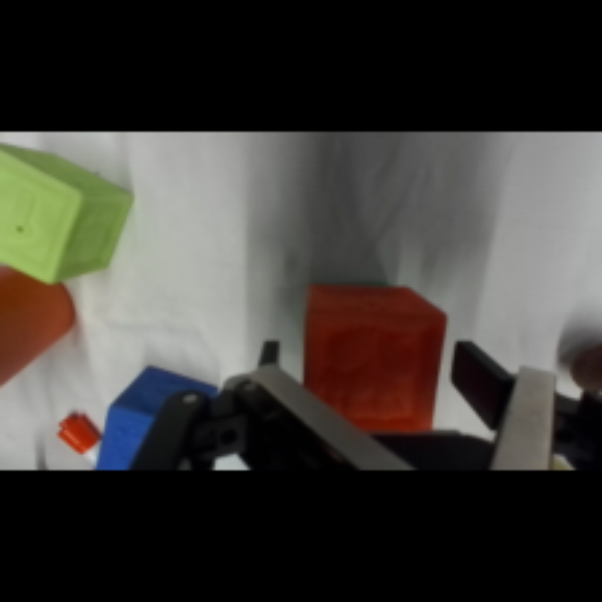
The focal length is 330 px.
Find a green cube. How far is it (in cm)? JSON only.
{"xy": [60, 221], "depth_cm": 16.5}
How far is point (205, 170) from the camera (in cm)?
20.2
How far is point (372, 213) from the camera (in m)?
0.208
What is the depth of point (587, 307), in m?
0.222
